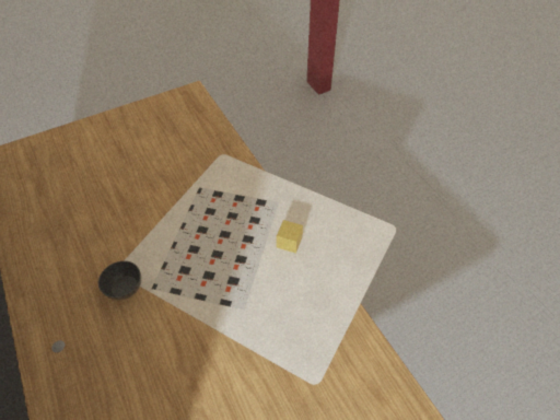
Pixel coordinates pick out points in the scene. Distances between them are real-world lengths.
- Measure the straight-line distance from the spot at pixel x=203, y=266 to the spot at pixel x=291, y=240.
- 20.4 centimeters.
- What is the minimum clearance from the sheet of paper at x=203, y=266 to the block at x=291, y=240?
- 2.6 centimeters.
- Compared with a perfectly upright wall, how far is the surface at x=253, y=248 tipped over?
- 90°.
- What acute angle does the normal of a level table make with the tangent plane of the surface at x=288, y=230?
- 90°.
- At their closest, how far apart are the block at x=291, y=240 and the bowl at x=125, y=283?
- 29.8 centimeters.
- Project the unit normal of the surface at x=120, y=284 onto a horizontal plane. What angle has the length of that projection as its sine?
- 1°.
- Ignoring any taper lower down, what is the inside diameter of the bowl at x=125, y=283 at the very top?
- 8.3 centimeters.
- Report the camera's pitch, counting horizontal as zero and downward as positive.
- 52°.
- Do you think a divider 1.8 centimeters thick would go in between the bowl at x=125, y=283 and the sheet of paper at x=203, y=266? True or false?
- True.
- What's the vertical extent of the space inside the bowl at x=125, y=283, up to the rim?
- 3.6 centimeters.
